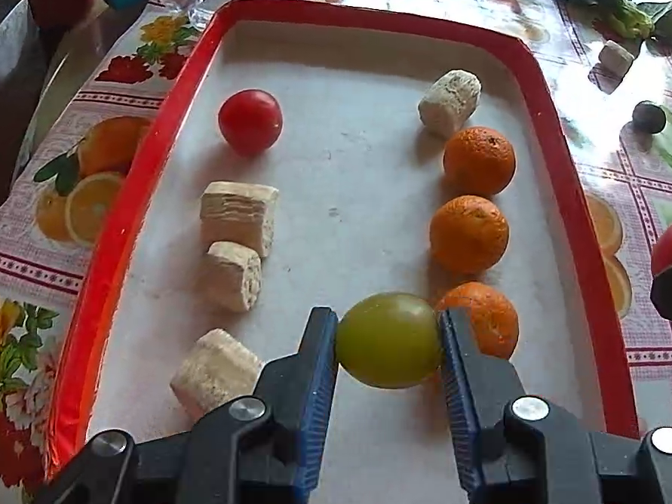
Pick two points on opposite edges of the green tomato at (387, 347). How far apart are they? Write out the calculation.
Physical size ~ 2.5 cm
Endpoints: (384, 292), (390, 390)
Apparent size = sqrt((390 - 384)**2 + (390 - 292)**2) = 98 px
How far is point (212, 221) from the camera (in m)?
0.180
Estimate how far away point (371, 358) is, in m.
0.108
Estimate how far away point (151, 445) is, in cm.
7.0
